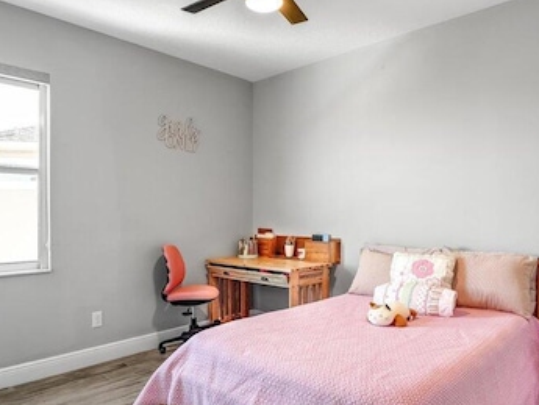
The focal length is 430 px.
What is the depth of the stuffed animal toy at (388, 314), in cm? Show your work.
Opposite edges: (366, 314), (417, 316)
True size ≈ 29.2 cm
Size in pixels = sqrt((417 - 366)^2 + (316 - 314)^2) = 51 px
Depth = focal length * true size / size in pixels = 430 * 29.2 / 51 = 246.2 cm
